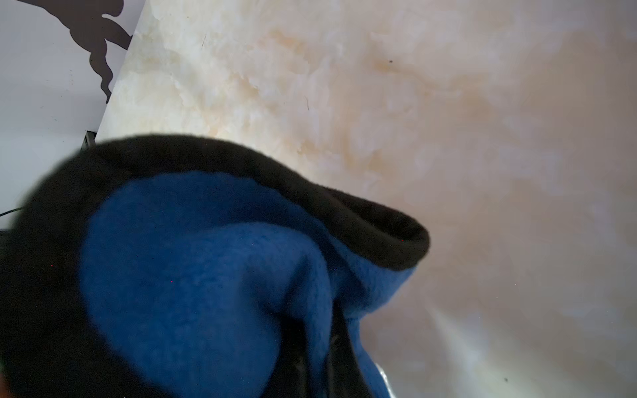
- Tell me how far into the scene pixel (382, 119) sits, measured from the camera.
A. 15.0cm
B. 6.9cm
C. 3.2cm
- A.
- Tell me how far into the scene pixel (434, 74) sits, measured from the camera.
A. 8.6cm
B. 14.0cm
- B.
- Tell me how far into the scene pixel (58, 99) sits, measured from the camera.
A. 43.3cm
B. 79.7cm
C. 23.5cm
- A.
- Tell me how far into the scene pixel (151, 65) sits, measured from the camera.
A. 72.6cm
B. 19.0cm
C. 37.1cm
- C.
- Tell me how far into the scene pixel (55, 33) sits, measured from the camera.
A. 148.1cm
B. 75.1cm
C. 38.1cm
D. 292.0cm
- C.
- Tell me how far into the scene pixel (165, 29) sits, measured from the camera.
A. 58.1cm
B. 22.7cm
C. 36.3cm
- C.
